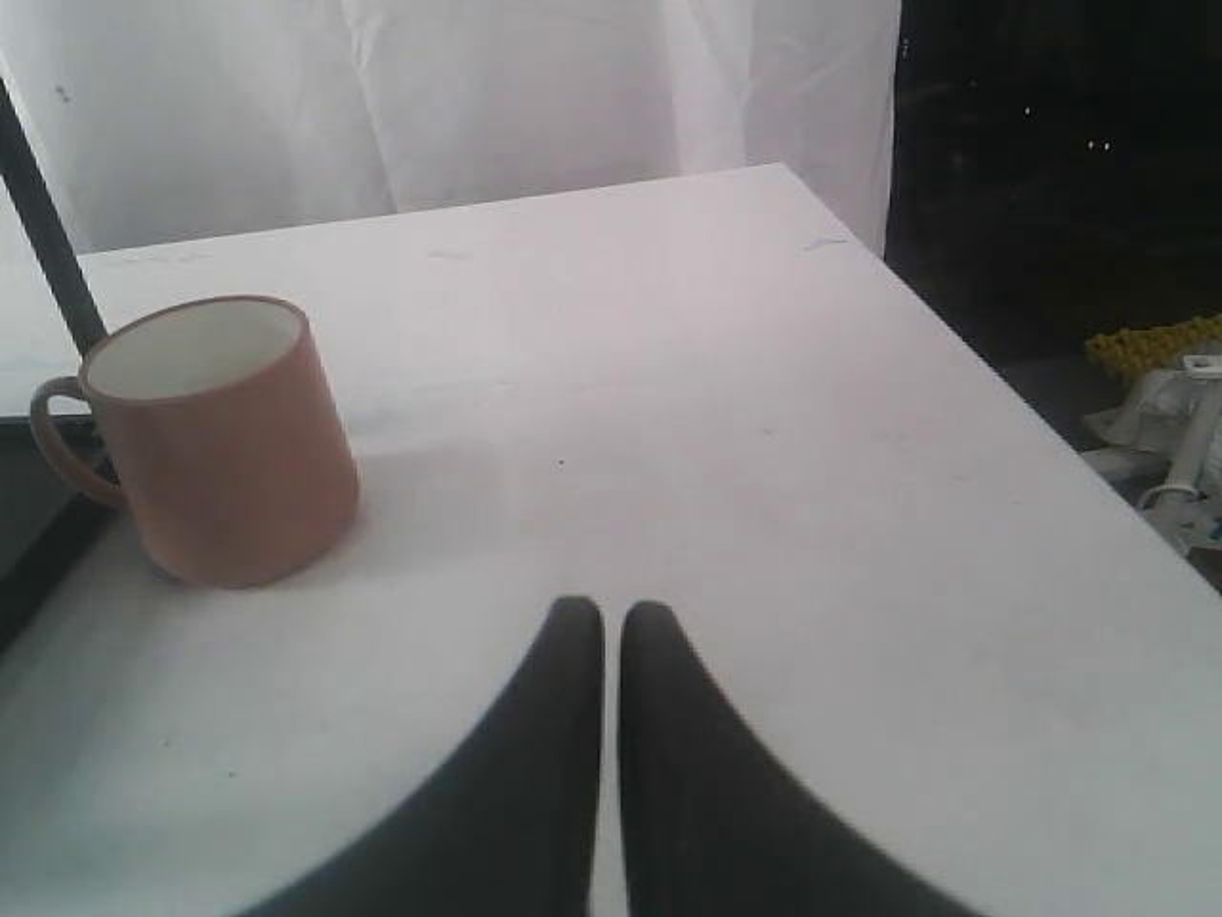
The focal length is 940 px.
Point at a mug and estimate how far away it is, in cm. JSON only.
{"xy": [210, 402], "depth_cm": 34.9}
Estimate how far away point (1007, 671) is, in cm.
33.3
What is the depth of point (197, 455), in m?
0.36
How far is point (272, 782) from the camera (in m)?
0.32
